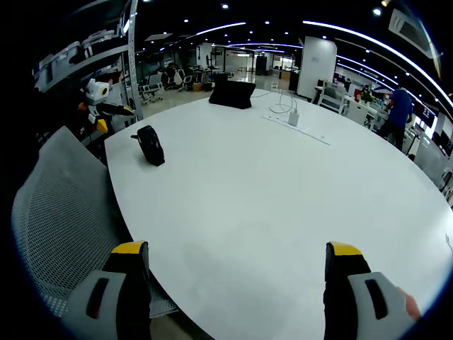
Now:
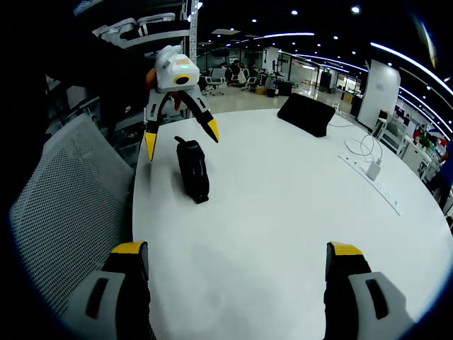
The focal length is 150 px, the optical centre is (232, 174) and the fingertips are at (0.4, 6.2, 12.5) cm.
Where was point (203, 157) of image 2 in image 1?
[155, 134]
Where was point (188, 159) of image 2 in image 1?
[146, 136]
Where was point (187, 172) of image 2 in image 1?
[146, 144]
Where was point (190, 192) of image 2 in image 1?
[150, 160]
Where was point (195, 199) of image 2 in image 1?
[154, 164]
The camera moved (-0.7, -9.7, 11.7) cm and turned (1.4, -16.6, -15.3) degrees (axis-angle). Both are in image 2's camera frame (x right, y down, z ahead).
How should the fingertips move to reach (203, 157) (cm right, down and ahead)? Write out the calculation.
Same point in image 1: (155, 134)
Lens distortion: too large to triangulate
Estimated depth ≈ 25.8 cm
Right of the camera = (x - centre x) · depth / focal length = (203 - 232) · 25.8 / 150 = -5.0 cm
Down from the camera = (y - centre y) · depth / focal length = (157 - 174) · 25.8 / 150 = -2.9 cm
From the fingertips = (right, down, depth) - fingertips = (-5.0, -2.9, 25.8) - (0.4, 6.2, 12.5) = (-5.4, -9.1, 13.3) cm
Is that point where the fingertips would close? no
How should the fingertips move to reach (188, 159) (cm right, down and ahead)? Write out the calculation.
Same point in image 1: (146, 136)
Lens distortion: too large to triangulate
Estimated depth ≈ 23.8 cm
Right of the camera = (x - centre x) · depth / focal length = (188 - 232) · 23.8 / 150 = -7.0 cm
Down from the camera = (y - centre y) · depth / focal length = (159 - 174) · 23.8 / 150 = -2.4 cm
From the fingertips = (right, down, depth) - fingertips = (-7.0, -2.4, 23.8) - (0.4, 6.2, 12.5) = (-7.4, -8.6, 11.3) cm
Is that point where the fingertips would close? no
